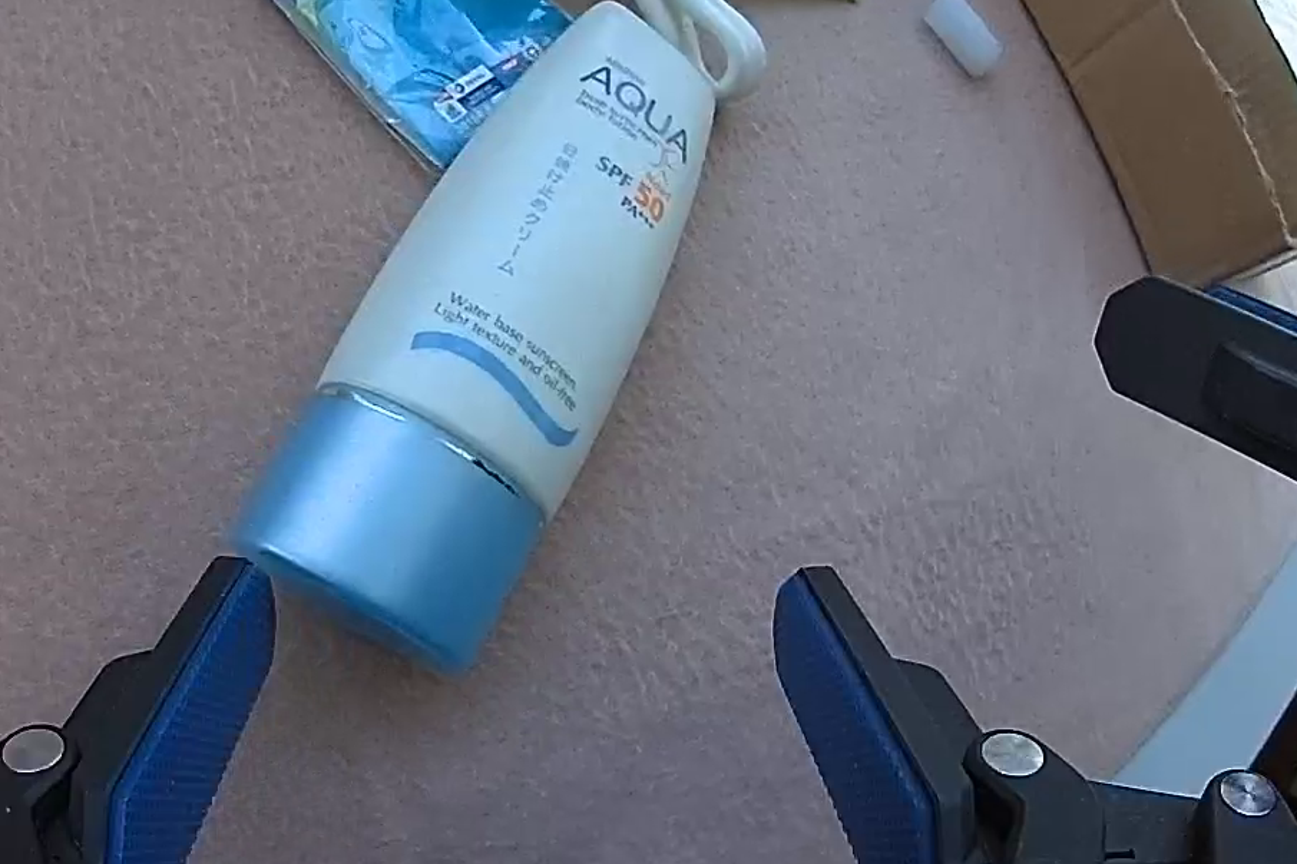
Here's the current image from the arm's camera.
Input: Which side of the small white cap located at (963,33), left or right from the camera's view, can a gripper come in from sideways with no risk of bumping the blue lid located at (374,519)?
Output: right
Input: Splitting the image down the middle, would the right piece hold more or less of the blue lid located at (374,519) than the left piece?
Output: less
Input: With the camera held level facing north, which way from centre lies the small white cap located at (963,33), west or east?
Output: east
Input: If you ran a tape measure from the lens to each object, which of the blue lid located at (374,519) or the small white cap located at (963,33) would give the smaller reading?
Output: the blue lid
